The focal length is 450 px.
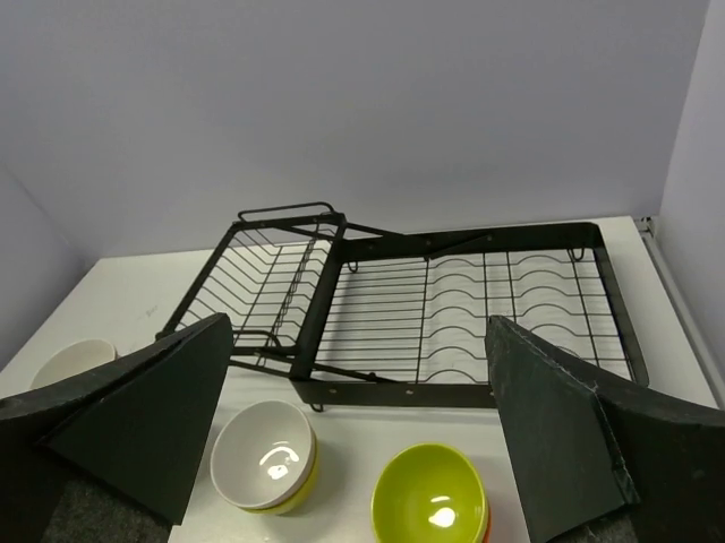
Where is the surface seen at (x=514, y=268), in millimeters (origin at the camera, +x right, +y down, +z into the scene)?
(218, -1, 677)

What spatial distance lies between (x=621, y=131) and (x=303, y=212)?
1.615 feet

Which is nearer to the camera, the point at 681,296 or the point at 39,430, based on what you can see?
the point at 39,430

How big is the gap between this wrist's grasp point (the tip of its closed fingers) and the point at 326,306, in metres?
0.53

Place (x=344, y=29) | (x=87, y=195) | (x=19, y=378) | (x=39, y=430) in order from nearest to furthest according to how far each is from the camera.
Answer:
(x=39, y=430) < (x=344, y=29) < (x=19, y=378) < (x=87, y=195)

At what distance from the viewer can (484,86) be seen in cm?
62.4

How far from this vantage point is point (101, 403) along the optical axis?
0.08 m

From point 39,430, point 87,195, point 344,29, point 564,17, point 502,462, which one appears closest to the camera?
point 39,430

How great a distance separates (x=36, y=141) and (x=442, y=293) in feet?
2.60

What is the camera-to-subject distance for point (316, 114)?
0.70 meters

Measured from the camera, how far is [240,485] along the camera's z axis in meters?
0.49

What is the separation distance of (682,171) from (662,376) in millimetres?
293

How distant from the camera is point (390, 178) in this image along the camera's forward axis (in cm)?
75.3

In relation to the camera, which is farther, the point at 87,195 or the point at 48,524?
the point at 87,195

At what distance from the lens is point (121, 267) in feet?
3.14

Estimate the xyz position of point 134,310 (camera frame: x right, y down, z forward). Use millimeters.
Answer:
(-449, 77, 837)

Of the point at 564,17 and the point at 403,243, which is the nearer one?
the point at 564,17

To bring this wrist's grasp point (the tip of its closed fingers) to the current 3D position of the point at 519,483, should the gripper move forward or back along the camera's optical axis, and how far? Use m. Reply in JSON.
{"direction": "back", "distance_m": 0.033}

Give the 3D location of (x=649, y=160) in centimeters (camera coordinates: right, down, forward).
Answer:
(41.4, -16.3, 65.8)

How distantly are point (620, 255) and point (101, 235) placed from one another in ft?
3.33

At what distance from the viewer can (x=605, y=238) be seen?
0.71 meters

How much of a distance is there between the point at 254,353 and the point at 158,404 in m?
0.44

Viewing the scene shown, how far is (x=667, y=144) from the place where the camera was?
0.64m

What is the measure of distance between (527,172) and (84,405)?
718 mm

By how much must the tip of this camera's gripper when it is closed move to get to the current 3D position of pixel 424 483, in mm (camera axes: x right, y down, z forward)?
(59, 199, 300)

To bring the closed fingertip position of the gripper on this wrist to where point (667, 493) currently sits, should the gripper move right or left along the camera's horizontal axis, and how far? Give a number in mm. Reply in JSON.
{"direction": "right", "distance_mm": 45}

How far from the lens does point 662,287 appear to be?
61.5 centimetres
